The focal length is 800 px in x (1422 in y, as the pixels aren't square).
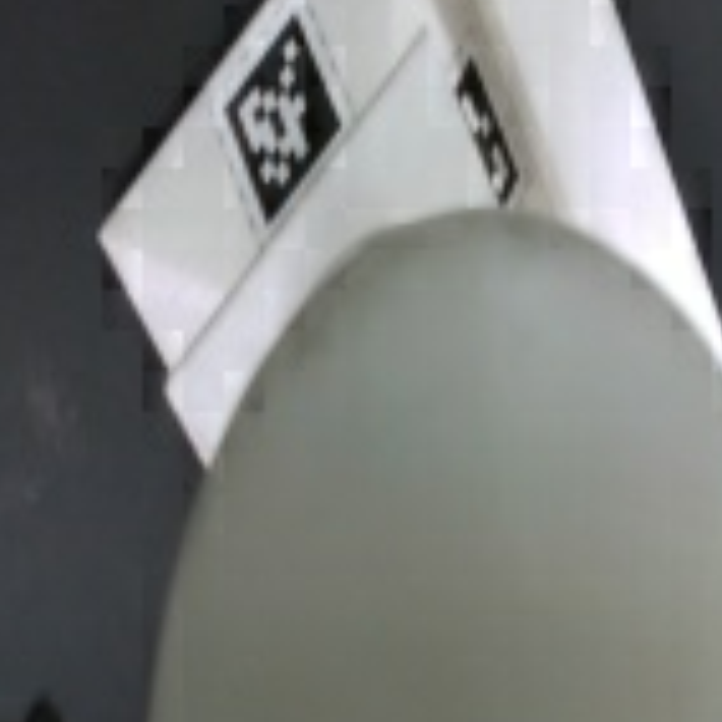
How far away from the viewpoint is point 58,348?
0.20 meters

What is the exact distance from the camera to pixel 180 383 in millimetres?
141

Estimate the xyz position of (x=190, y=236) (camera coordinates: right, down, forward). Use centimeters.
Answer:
(-3.9, -1.6, 18.6)

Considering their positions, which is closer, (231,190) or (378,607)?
(378,607)

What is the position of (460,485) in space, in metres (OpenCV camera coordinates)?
(0.009, 0.006, 0.071)

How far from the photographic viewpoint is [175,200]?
186mm

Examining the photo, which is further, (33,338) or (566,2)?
(33,338)

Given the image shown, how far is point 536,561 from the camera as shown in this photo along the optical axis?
0.07 metres

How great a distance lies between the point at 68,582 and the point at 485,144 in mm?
122

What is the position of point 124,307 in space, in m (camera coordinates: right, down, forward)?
(-0.057, -0.007, 0.198)

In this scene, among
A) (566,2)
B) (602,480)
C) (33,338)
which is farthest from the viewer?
(33,338)

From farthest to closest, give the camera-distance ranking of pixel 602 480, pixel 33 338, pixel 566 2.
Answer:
pixel 33 338 > pixel 566 2 > pixel 602 480

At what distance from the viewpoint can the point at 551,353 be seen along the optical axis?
2.79 inches

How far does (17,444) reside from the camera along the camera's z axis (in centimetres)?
20.1

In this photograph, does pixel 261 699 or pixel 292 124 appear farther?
pixel 292 124

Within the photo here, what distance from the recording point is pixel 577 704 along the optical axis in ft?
0.23

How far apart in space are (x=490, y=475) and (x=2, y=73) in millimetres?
155

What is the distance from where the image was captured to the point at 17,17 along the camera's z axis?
0.18m

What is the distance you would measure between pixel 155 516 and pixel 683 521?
160 mm

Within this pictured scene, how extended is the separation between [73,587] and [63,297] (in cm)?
4.3

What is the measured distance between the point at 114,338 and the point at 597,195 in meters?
0.12

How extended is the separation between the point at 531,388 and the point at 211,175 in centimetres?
12.6

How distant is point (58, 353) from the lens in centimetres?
19.9
